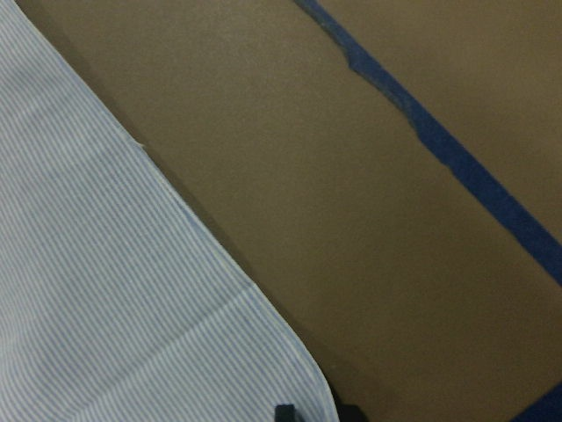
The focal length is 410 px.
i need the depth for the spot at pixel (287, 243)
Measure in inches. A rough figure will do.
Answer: Looking through the camera, the spot at pixel (287, 243) is about 6 in away.
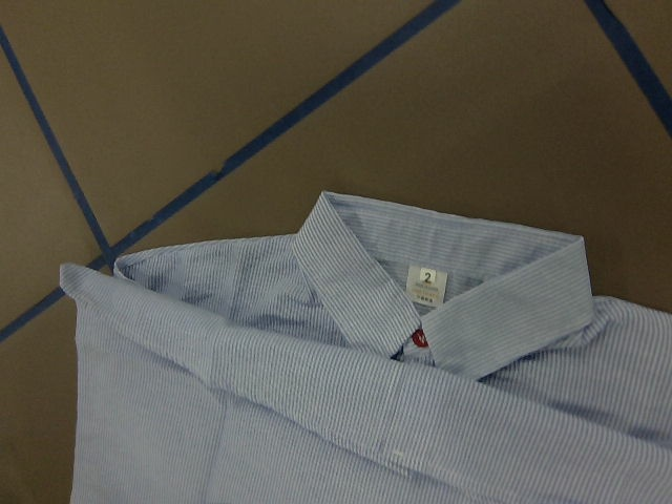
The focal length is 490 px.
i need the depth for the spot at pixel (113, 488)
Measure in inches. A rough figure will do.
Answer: Looking through the camera, the spot at pixel (113, 488) is about 16 in away.
